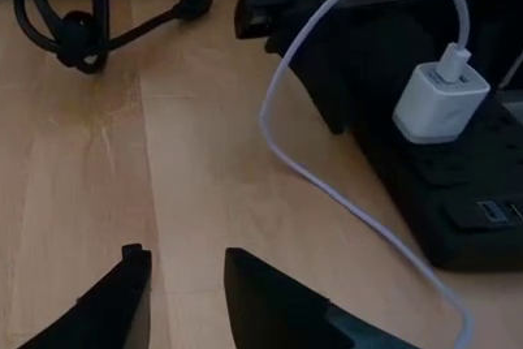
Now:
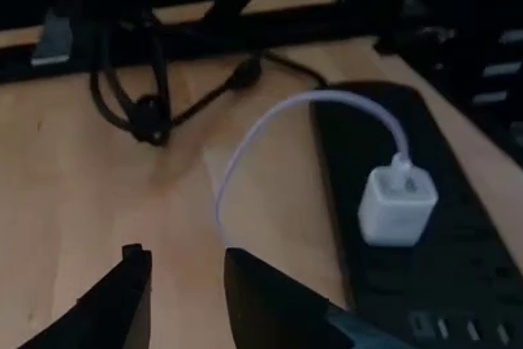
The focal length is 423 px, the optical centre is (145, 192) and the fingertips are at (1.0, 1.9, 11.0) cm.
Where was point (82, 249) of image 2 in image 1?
out of view
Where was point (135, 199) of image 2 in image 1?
[63, 129]
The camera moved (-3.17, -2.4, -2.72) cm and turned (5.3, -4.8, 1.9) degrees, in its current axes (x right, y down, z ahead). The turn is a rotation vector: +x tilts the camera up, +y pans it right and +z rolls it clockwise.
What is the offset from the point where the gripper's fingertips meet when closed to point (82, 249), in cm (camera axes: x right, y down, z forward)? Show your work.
In image 1: out of view, so can't triangulate
Depth by eye ~ 33.8 cm
Right of the camera = (x - centre x) * depth / focal length = (82 - 145) * 33.8 / 423 = -5.0 cm
Down from the camera = (y - centre y) * depth / focal length = (249 - 192) * 33.8 / 423 = 4.6 cm
From the fingertips = (right, down, depth) - fingertips = (-5.0, 4.6, 33.8) - (1.0, 1.9, 11.0) = (-6.0, 2.7, 22.8) cm
If I closed now, would that point be between the fingertips? no
